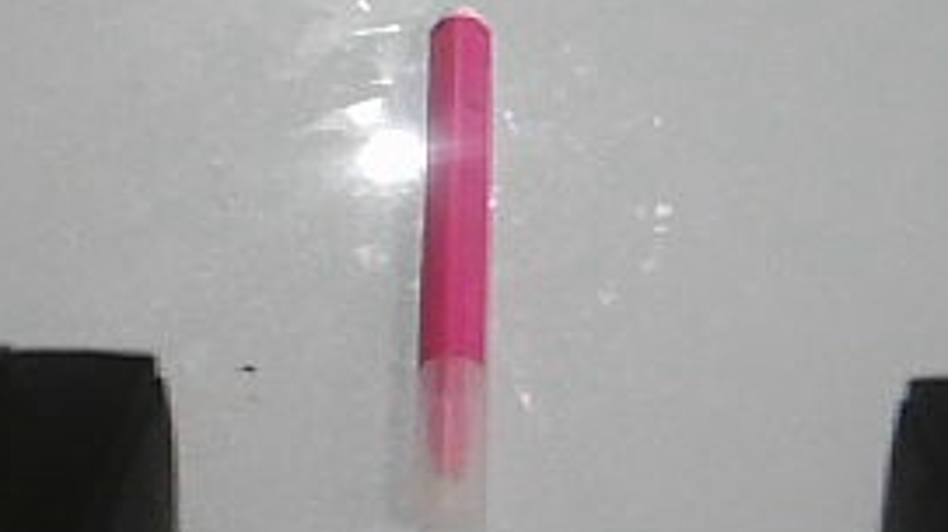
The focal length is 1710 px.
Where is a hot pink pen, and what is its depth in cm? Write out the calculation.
Position in the image: (460, 57)
Edge pixels: (449, 529), (461, 11)
Apparent size = √((461 - 449)² + (529 - 11)²) = 518 px
True size ≈ 12.9 cm
Depth = focal length × true size / apparent size = 1710 × 12.9 / 518 = 42.6 cm
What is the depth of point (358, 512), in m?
0.38
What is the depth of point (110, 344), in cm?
39.8
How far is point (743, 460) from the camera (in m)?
0.39
